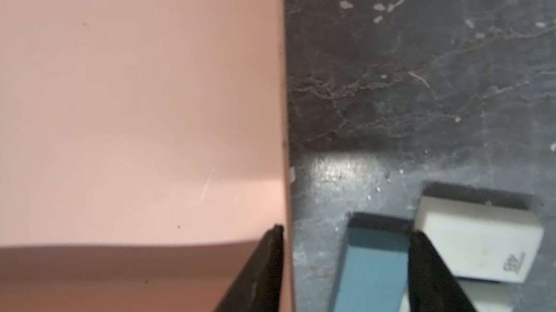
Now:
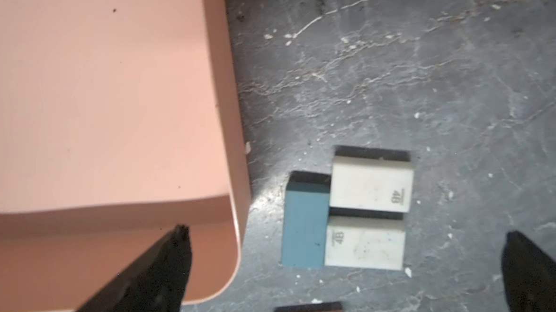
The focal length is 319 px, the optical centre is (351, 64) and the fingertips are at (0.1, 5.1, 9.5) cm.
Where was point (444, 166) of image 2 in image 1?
out of view
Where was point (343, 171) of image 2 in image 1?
[441, 225]
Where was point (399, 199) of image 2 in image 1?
[514, 266]
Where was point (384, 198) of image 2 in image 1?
[493, 264]
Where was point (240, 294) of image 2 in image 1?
out of view
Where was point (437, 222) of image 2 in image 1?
[545, 288]
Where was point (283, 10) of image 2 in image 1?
out of view
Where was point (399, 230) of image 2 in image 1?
[503, 303]
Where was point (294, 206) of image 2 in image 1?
[358, 267]
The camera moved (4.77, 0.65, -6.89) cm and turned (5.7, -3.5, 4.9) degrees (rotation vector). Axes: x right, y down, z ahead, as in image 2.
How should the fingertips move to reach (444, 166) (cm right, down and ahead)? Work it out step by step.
Match in image 1: out of view, so can't triangulate
Estimated depth ≈ 18.5 cm
Right of the camera ≈ 5.5 cm
Down from the camera ≈ 5.6 cm
From the fingertips = (right, down, depth) - fingertips = (5.5, 5.6, 18.5) - (0.1, 5.1, 9.5) = (5.4, 0.5, 9.0) cm
Would the fingertips close on that exact spot? no
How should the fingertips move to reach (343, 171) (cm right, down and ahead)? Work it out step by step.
Match in image 1: (441, 225)
Lens distortion: small
Without the rotation = (441, 225) rotated by (-5.7, 3.5, -4.9) degrees = (484, 261)
Shift in x = 484 - 343 = 141 px
Pixels from centre = 484 - 351 = 133 px
Depth = (focal length · move right - pixels from centre · move ahead) / shift = (319 · 4.77 - 133 · (-6.89)) / 141 = (1521.63 - (-916.37)) / 141 = 2438 / 141 = 17.3 cm
Right of the camera ≈ -0.4 cm
Down from the camera ≈ 5.4 cm
From the fingertips = (right, down, depth) - fingertips = (-0.4, 5.4, 17.3) - (0.1, 5.1, 9.5) = (-0.5, 0.3, 7.8) cm
Would the fingertips close on that exact spot? no
